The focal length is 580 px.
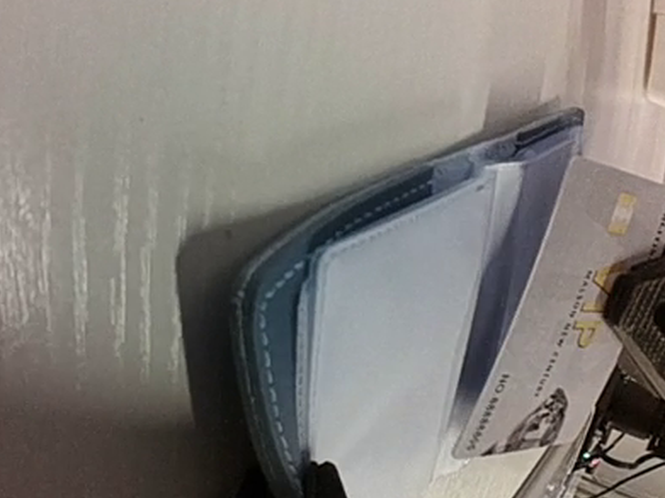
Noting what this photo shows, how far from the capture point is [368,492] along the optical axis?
4.60 inches

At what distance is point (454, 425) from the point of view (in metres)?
0.16

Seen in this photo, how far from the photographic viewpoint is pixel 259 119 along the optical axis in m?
0.07

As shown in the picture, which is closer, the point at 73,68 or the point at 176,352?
the point at 73,68

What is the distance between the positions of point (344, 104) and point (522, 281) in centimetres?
9.5

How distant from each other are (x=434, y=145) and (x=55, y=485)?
0.294 feet

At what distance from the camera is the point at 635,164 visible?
37.2 centimetres

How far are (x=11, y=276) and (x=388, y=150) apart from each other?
67 millimetres

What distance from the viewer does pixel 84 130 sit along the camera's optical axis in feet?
0.17

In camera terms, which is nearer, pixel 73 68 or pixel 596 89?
pixel 73 68

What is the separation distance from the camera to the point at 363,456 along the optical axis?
10.8cm

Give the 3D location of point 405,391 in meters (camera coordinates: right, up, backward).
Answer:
(0.015, -0.029, -0.116)

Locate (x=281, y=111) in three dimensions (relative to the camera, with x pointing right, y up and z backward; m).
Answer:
(-0.007, 0.018, -0.076)

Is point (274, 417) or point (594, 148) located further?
point (594, 148)

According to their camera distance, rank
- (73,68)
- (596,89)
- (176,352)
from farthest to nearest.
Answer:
(596,89)
(176,352)
(73,68)

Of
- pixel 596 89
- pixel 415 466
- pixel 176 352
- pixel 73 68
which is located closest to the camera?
pixel 73 68

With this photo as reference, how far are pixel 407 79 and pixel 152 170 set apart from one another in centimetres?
5.4

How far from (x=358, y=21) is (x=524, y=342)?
104 millimetres

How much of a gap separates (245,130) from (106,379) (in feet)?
0.12

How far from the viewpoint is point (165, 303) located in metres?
0.07

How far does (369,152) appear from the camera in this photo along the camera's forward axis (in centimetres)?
9.5

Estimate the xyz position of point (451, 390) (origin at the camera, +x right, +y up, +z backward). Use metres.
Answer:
(0.029, -0.035, -0.139)

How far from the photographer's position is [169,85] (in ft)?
0.20
